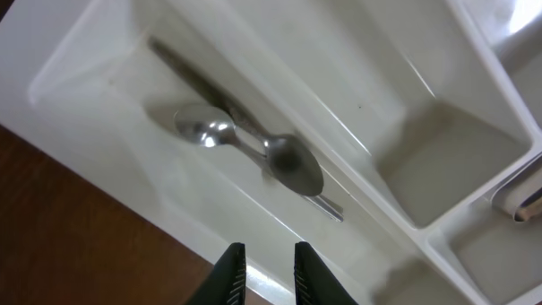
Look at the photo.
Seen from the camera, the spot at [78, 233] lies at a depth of 8.4 inches.
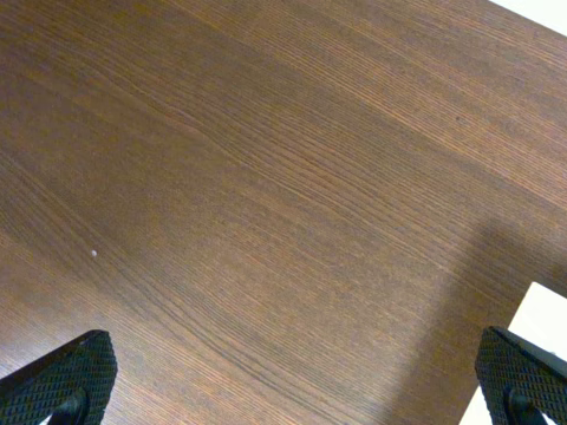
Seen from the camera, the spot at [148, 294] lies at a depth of 14.2 inches.
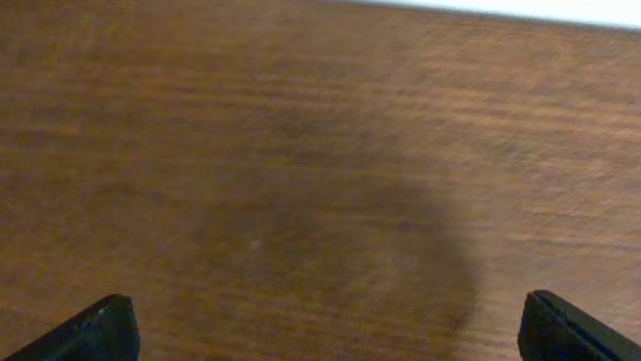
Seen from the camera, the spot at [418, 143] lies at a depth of 4.7 inches.
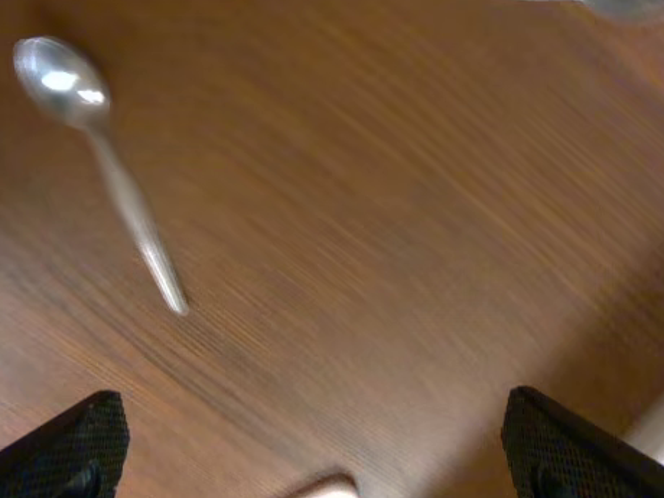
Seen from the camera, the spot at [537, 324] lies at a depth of 9.8 inches.
